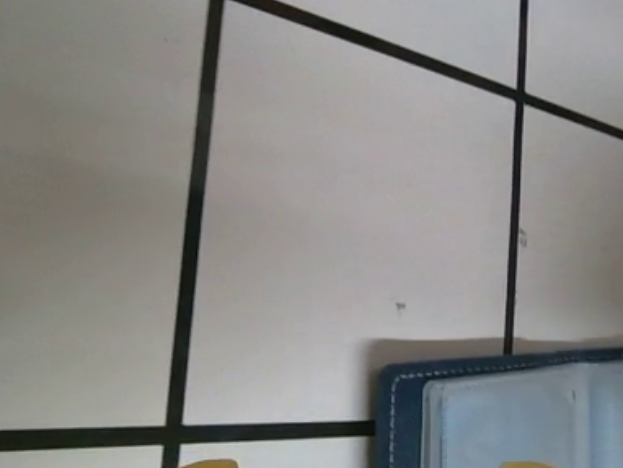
depth gap the spot at 535,121 vs the spot at 336,268 (mm) = 41
depth reading for the spot at 359,444 (mm) = 160
the spot at 12,405 compared to the spot at 569,429, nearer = spot at 12,405
camera range to the spot at 92,188 (mm) = 134
estimated depth of the spot at 599,289 (mm) = 212
